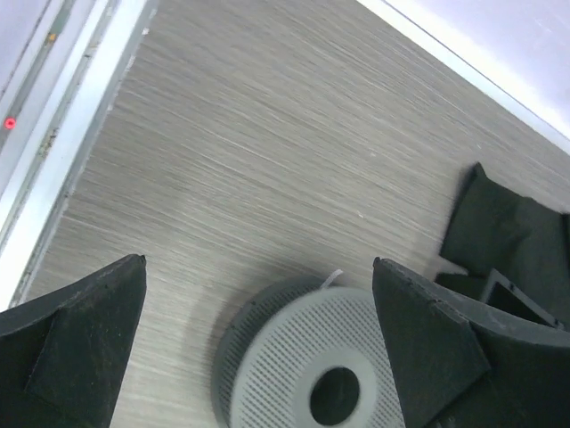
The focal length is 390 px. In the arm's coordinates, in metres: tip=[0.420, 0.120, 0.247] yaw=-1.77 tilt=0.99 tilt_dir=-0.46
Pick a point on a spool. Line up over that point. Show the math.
Spool: at (302, 376)
Where the gripper would land: (172, 251)
Gap right in the picture ≈ 0.103 m
Gap up in the picture ≈ -0.108 m
Picture right, in the arm's axes = (cos(yaw), sin(yaw)) = (cos(-1.77), sin(-1.77)) = (-0.198, -0.980)
Picture up, in the arm's axes = (-sin(yaw), cos(yaw)) = (0.980, -0.198)
Move = gap right * picture right + gap up * picture up = 0.103 * (-0.198, -0.980) + (-0.108) * (0.980, -0.198) = (-0.126, -0.080) m
Target = tip + move = (0.420, 0.120) + (-0.126, -0.080) = (0.294, 0.040) m
Distance to move = sqrt((-0.126)^2 + (-0.080)^2) = 0.149 m
Lined up already (within 0.02 m)? 0.149 >= 0.02, so no
